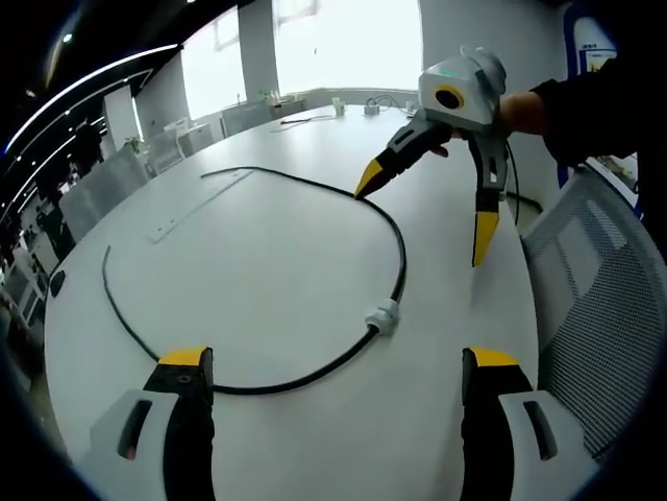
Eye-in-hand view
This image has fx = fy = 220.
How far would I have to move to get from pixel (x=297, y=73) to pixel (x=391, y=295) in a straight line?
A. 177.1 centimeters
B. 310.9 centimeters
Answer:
B
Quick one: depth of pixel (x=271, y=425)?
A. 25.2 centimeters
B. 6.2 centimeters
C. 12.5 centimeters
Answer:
C
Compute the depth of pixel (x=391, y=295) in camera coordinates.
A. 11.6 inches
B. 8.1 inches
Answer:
B
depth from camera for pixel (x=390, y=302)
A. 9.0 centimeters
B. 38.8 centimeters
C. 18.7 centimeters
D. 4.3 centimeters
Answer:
C
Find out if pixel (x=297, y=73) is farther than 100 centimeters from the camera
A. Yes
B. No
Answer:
A
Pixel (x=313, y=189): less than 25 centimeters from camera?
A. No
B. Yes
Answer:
A
